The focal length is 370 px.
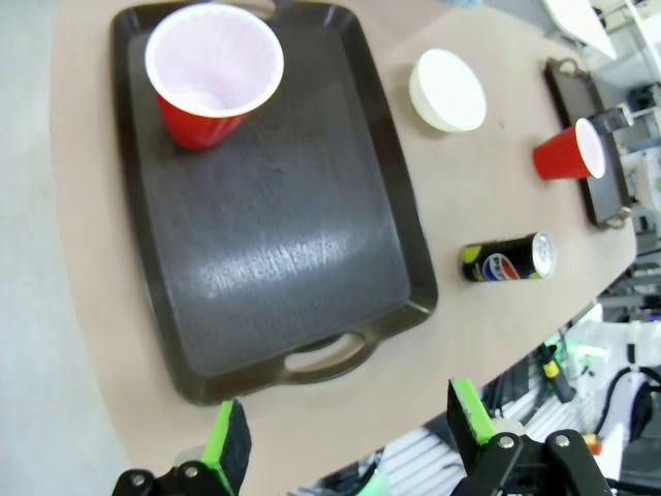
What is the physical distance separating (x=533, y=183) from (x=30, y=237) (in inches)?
27.19

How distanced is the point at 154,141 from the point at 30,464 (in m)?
0.342

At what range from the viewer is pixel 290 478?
349 mm

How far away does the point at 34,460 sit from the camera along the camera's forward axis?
0.243 meters

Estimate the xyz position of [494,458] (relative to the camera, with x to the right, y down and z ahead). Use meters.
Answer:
(0.042, 0.050, 0.077)

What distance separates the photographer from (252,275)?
351 millimetres

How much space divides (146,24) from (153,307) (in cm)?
28.9

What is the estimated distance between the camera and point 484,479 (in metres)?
0.072

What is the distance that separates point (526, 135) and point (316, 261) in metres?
0.459

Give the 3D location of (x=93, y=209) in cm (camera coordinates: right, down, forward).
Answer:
(-20.3, -4.2, 28.8)

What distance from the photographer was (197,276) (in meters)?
0.329

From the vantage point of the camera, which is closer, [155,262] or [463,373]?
[155,262]

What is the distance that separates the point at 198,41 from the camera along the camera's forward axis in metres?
0.260

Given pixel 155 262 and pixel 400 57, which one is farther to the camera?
pixel 400 57

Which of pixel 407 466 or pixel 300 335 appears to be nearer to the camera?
pixel 300 335

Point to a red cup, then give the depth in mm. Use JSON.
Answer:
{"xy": [212, 72], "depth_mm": 303}

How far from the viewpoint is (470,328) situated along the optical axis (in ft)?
1.518

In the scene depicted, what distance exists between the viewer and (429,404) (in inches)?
16.69
